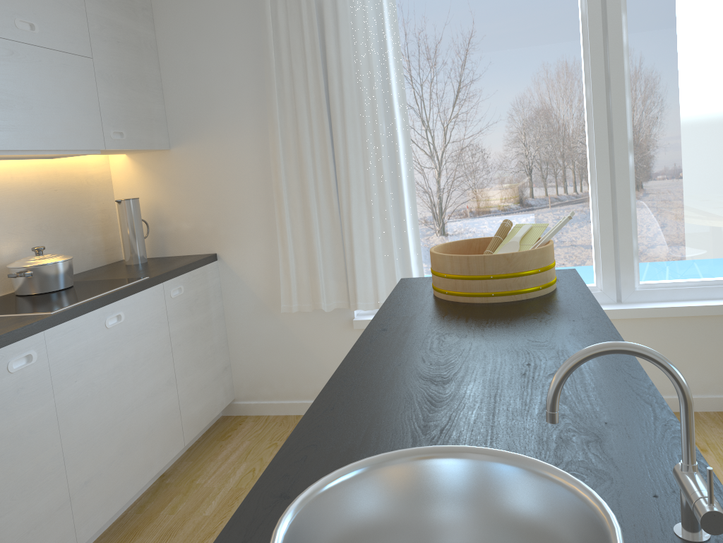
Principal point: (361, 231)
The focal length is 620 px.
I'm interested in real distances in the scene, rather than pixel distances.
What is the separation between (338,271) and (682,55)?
6.51 ft

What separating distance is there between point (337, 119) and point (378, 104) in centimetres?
22

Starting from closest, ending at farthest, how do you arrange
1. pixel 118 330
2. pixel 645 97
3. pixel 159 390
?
pixel 118 330 → pixel 159 390 → pixel 645 97

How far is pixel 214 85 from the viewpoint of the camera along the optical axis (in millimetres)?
3387

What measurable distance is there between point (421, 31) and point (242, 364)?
2073 millimetres

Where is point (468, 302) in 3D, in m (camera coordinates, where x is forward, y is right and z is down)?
(1.80, 0.31, 0.20)

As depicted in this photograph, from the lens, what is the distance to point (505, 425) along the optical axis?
3.22 feet

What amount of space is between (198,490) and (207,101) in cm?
197

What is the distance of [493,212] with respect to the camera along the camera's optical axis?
3.26m

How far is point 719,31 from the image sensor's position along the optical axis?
9.65ft

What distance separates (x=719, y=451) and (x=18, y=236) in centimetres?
325

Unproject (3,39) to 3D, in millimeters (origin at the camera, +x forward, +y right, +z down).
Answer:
(2338, -1341, -718)

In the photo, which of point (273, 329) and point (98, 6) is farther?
point (273, 329)

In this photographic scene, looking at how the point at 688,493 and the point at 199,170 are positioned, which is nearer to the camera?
the point at 688,493

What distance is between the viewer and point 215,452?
3.15 meters

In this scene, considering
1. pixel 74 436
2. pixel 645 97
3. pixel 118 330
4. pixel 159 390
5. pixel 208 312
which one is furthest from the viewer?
pixel 208 312

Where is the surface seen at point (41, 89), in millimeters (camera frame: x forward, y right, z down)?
(2518, -1290, -574)

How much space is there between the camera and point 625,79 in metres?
3.03

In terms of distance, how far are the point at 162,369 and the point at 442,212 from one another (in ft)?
5.23

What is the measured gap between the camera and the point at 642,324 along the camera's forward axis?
3091 mm

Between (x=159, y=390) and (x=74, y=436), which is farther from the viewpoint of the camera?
(x=159, y=390)

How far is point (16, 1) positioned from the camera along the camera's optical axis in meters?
2.42

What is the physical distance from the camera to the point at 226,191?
345cm
